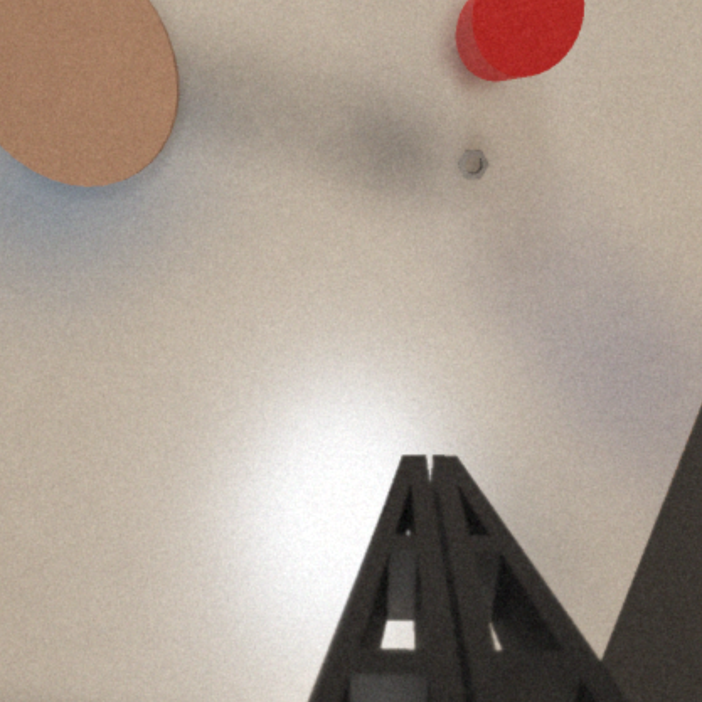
> If the end effector travels 0.12 m straight along where it's pointed, does it stop short of the nut at [482, 167]? Reply YES or NO.
YES
> If the end effector travels 0.2 m straight along where it's pointed, does it stop short of the cylinder at [521, 22]? Reply YES or NO.
NO
> If the end effector travels 0.29 m straight along where it's pointed, does it stop short of the spot at pixel [468, 430]? Reply YES or NO.
NO
> If the end effector travels 0.1 m straight along where it's pointed, does it stop short of the coaster at [68, 69]? Reply YES or NO.
YES
> Does pointing the jaws straight at the cylinder at [521, 22] require an upward or a downward shift in the gripper camera image? Reply in plain English.
Judging by the wrist camera, the tool tip reaches alignment with the cylinder at [521, 22] by moving up.
> left/right distance from the fingertips to the spot at pixel [468, 430]
A rough figure will do. Reply in plain English.
To be in line with the spot at pixel [468, 430], the fingertips should slide 0.04 m to the right.
> how much do we translate the arm in the plane perpendicular to the gripper's axis to target the coaster at [68, 69]
A rough figure will do. Reply in plain English.
The end effector points straight at the coaster at [68, 69] after shifting 0.15 m to the left and 0.08 m up.
